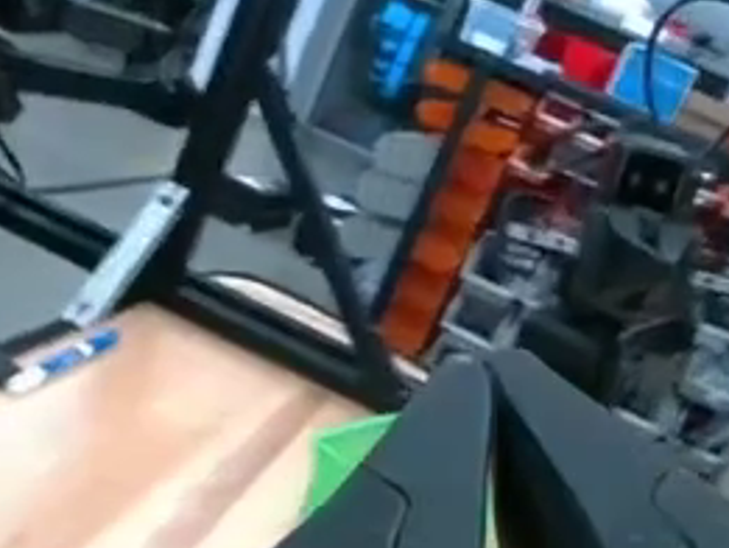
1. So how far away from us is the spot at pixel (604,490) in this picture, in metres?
0.070
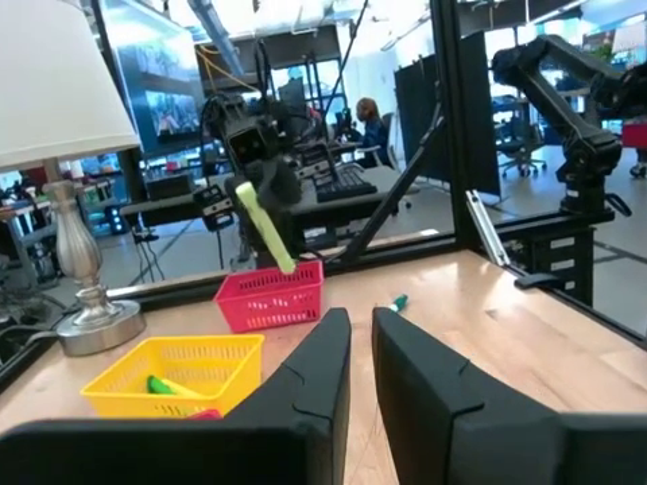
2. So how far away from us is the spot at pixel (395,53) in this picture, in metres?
4.597
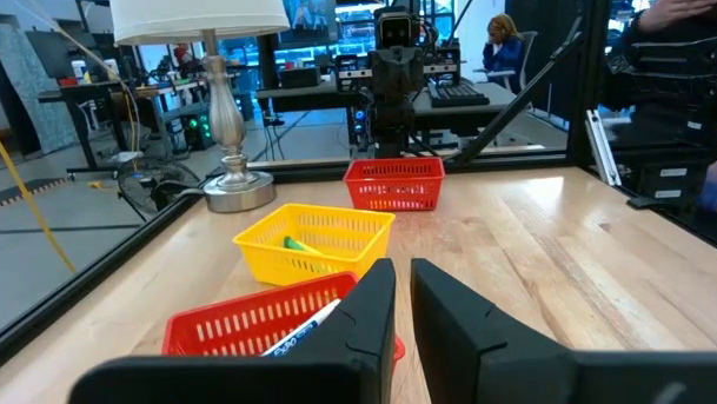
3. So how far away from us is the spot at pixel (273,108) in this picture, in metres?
1.175
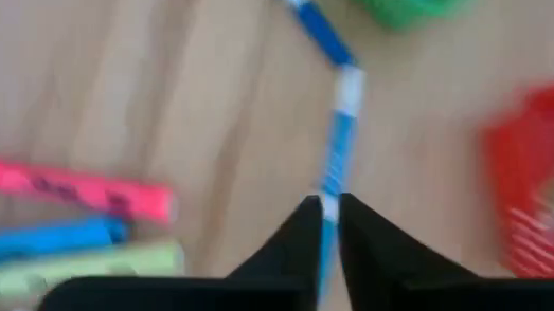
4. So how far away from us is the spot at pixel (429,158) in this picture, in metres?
0.189
